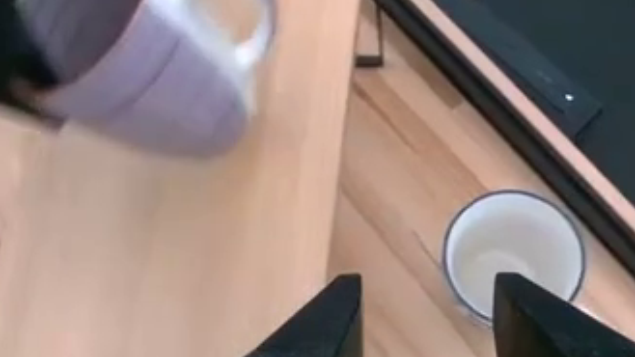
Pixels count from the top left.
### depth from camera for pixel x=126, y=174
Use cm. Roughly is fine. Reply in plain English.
The distance from the camera to pixel x=126, y=174 is 39 cm.

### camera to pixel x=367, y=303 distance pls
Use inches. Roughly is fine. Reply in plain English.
The distance between the lens and pixel x=367, y=303 is 19 in.

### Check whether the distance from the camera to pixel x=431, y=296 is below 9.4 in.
no

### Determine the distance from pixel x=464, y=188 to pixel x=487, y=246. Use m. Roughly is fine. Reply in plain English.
Measured point to point, pixel x=464, y=188 and pixel x=487, y=246 are 0.13 m apart.

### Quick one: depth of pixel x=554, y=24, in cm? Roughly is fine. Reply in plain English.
The distance between the lens and pixel x=554, y=24 is 153 cm.

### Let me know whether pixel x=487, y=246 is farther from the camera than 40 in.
no

